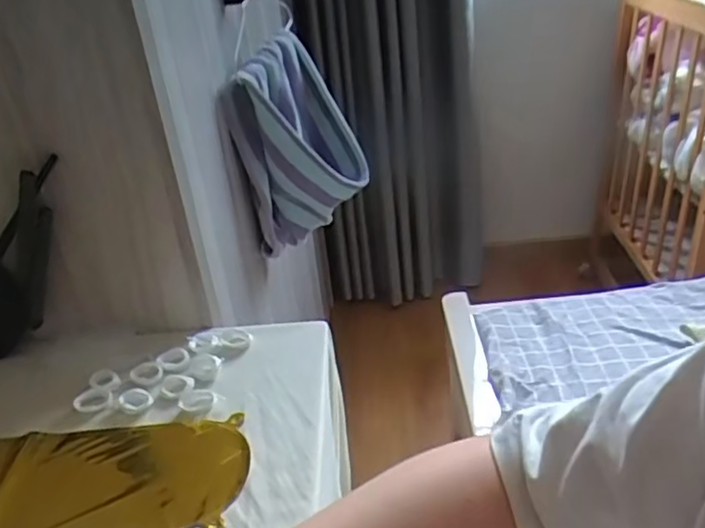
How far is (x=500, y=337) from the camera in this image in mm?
1185

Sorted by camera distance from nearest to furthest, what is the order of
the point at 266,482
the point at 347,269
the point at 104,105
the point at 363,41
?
the point at 266,482 < the point at 104,105 < the point at 363,41 < the point at 347,269

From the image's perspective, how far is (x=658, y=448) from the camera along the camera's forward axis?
11.14 inches

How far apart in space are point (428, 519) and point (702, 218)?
1.321 meters

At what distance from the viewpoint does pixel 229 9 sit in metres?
0.875

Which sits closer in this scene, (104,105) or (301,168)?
(104,105)

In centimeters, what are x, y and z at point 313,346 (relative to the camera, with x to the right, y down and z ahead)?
(-4.0, 8.5, 65.7)

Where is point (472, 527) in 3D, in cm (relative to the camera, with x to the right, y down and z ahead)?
(6.4, 14.1, 34.6)

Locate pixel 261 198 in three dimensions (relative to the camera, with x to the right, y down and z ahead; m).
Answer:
(-0.131, -0.094, 0.927)

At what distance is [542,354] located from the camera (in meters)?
1.140

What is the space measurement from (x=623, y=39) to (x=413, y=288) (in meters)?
1.041

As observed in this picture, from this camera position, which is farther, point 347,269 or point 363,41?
point 347,269

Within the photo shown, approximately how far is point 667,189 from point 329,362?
1361 mm

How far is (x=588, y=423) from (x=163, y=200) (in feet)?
1.425

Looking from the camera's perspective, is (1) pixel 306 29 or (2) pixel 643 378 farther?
(1) pixel 306 29

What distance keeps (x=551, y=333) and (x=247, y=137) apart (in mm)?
675

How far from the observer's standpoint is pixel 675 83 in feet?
5.709

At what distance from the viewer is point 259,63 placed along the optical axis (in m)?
0.837

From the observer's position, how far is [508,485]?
351 millimetres

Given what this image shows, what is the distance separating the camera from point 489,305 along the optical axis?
4.283 feet

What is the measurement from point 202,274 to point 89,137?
0.175 meters

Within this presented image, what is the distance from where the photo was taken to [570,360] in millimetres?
1119

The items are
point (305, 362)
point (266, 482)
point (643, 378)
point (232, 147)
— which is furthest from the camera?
point (232, 147)
